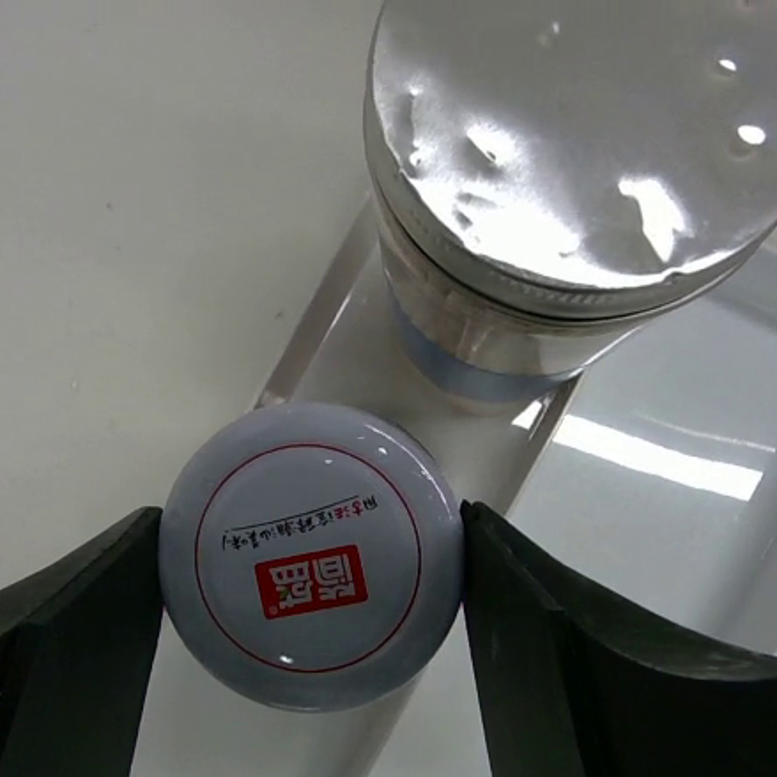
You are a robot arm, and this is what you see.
I need to line up with the white divided tray @ (715, 476). How far sideways? A rough figure will do. Reply in plain English.
=> Best guess: 125 millimeters right.
Which way is the silver-lidded jar from the fingertips, left or right, and how far? A rough figure will do. Reply in plain English.
=> Maybe 35 millimeters right.
Compute the distance along the gripper's forward axis from the finger tips to the white divided tray @ (715, 476). A rough figure will do. Reply in plain English.
=> 48 millimeters.
